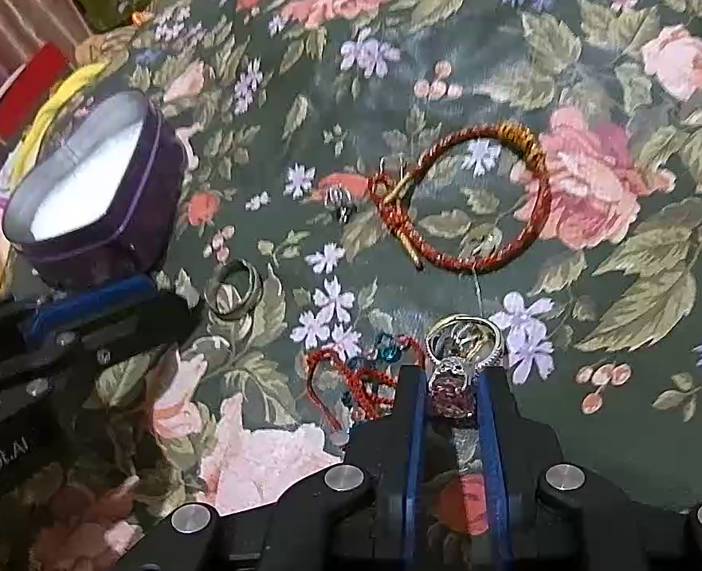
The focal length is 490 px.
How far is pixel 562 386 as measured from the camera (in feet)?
0.38

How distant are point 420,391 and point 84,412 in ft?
0.46

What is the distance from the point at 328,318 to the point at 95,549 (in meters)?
0.12

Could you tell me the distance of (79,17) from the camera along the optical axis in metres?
1.43

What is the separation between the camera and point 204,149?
23.3 centimetres

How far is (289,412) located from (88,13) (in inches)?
74.82

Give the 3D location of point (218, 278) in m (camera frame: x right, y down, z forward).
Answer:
(-0.051, -0.002, 0.183)

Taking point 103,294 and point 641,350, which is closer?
point 641,350

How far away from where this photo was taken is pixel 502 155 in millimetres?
169

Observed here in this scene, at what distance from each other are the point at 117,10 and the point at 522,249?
5.901 feet

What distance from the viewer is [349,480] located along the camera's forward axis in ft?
0.27

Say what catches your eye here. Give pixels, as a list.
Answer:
- red-and-gold cord bracelet (459, 193)

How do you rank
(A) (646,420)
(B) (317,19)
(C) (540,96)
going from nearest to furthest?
(A) (646,420) < (C) (540,96) < (B) (317,19)

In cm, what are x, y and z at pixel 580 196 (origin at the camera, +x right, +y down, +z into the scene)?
(7.6, -3.0, 15.0)

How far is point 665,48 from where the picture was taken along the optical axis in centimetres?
14.5

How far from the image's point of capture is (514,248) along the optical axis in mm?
151

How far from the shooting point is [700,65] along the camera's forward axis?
138 mm

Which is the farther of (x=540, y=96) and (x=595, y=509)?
(x=540, y=96)
